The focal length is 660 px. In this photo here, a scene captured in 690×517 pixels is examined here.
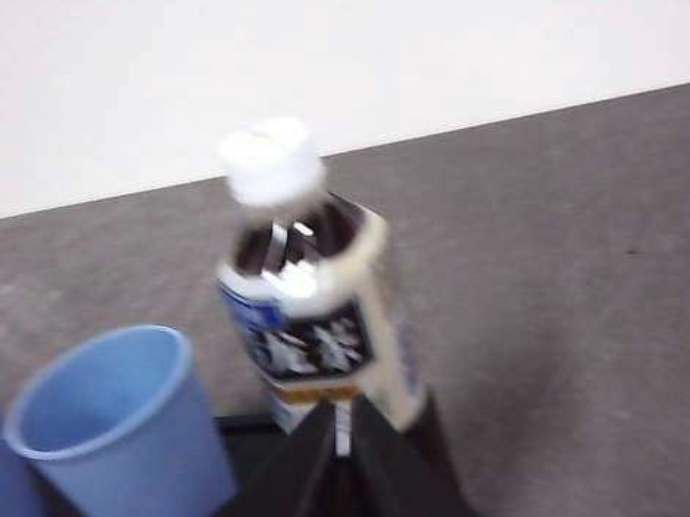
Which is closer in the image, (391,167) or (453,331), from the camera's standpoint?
(453,331)

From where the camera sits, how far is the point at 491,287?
0.46 meters

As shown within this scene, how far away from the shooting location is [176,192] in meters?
0.78

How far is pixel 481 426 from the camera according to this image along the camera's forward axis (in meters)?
0.36

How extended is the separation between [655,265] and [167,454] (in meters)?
0.33

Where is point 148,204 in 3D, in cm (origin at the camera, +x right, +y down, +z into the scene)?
(-22.8, -6.3, 76.8)

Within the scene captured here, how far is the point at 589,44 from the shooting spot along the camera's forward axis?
2.152ft

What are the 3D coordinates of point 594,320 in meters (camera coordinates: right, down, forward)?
(0.153, 0.038, 0.408)

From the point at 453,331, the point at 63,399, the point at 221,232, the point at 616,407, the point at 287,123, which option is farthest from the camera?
the point at 221,232

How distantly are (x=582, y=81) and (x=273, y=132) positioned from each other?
545mm

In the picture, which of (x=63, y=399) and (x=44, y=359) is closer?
(x=63, y=399)

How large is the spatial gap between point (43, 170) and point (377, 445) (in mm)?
821

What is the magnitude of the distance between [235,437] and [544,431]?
18.1 centimetres

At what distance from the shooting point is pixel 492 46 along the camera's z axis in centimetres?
67.1

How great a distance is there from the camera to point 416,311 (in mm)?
463

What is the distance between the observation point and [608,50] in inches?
25.86

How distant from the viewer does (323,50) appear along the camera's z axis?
69.6 centimetres

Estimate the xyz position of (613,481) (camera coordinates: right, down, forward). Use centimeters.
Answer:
(12.6, 10.5, 31.2)

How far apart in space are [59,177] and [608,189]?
2.079 ft

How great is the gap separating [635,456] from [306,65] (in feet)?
1.72

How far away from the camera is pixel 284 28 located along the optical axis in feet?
2.26

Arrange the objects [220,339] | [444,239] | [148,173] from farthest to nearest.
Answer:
[148,173]
[444,239]
[220,339]

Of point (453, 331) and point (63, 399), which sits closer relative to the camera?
point (63, 399)
